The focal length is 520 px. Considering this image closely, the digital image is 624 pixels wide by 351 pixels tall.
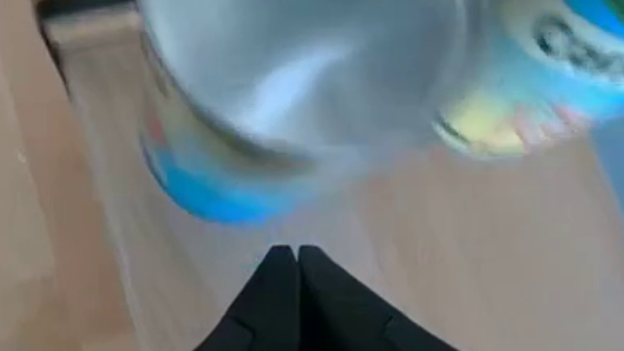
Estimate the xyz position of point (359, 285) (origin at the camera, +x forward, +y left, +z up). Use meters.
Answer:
(0.090, -0.008, -0.019)

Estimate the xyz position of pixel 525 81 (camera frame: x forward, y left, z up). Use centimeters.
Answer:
(16.5, -6.2, 2.8)

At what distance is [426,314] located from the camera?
19.7 centimetres

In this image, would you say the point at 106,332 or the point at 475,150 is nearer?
the point at 475,150

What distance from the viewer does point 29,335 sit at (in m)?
0.280

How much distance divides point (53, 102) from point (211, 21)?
25.9cm

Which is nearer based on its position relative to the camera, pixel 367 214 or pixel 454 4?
pixel 454 4

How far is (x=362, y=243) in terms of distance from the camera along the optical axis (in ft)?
0.641

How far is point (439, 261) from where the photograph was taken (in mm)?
203

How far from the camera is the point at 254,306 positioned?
7.8cm

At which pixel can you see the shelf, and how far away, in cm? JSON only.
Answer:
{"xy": [82, 2], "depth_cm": 15.0}

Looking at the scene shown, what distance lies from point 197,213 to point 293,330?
0.107 metres

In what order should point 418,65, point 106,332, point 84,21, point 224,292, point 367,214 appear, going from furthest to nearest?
point 106,332 > point 367,214 > point 224,292 > point 84,21 > point 418,65

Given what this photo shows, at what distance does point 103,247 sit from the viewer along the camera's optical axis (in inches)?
11.91

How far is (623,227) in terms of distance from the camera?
0.752 feet

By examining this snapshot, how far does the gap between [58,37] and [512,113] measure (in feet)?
0.491

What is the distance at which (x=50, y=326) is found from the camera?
284mm
